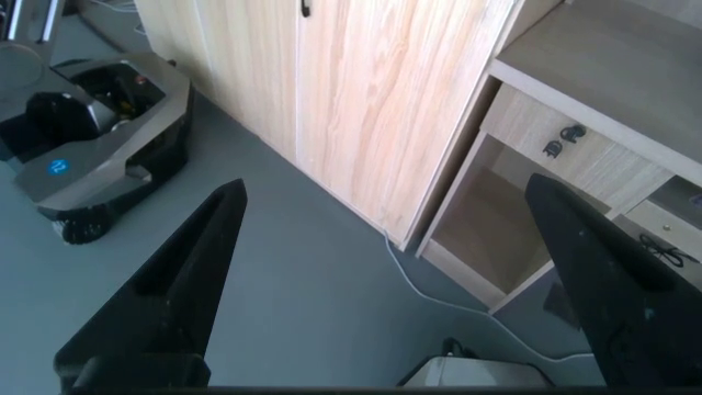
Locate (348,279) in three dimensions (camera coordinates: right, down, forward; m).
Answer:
(0.006, 0.223, 1.064)

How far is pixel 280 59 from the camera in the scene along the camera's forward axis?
0.947 metres

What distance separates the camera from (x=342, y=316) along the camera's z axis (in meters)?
0.998

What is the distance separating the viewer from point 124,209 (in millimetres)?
1054

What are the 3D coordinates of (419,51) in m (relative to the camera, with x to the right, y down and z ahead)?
(0.139, -0.287, 0.689)

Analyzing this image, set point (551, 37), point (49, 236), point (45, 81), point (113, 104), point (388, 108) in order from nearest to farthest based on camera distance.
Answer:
1. point (551, 37)
2. point (388, 108)
3. point (45, 81)
4. point (49, 236)
5. point (113, 104)

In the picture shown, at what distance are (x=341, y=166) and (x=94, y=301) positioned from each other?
0.719 metres

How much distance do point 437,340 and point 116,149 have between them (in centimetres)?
99.4

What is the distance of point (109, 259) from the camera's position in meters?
0.987

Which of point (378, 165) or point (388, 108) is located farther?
point (378, 165)

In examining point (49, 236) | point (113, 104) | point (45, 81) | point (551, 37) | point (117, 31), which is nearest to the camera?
point (551, 37)

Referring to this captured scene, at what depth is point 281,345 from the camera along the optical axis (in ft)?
3.047

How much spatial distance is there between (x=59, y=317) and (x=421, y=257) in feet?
3.175

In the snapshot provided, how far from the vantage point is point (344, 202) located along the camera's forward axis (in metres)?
1.142

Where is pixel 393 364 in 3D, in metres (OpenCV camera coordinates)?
(0.122, 0.421, 0.944)

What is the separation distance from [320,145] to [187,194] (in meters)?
0.457

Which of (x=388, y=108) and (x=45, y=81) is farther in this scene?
(x=45, y=81)

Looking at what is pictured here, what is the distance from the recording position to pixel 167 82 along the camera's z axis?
111.0 centimetres

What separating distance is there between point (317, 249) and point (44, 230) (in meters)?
0.752

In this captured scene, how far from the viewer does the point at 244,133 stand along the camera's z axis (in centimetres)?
131.8

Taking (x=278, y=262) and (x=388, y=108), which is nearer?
(x=388, y=108)

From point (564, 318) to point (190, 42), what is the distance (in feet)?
4.723

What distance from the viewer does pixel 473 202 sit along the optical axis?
114.3 centimetres
